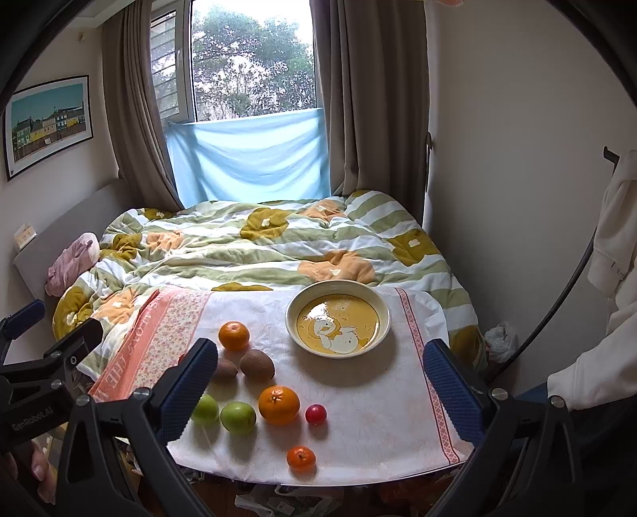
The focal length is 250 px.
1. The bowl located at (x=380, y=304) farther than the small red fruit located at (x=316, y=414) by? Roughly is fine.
Approx. 0.17 metres
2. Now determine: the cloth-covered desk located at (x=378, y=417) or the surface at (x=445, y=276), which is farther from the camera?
The surface at (x=445, y=276)
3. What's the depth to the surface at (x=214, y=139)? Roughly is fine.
Approx. 1.37 metres
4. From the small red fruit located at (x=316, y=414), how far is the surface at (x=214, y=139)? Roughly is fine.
Approx. 1.68 metres
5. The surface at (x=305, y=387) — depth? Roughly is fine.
Approx. 0.36 metres
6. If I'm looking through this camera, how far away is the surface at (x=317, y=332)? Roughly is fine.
Approx. 0.45 metres
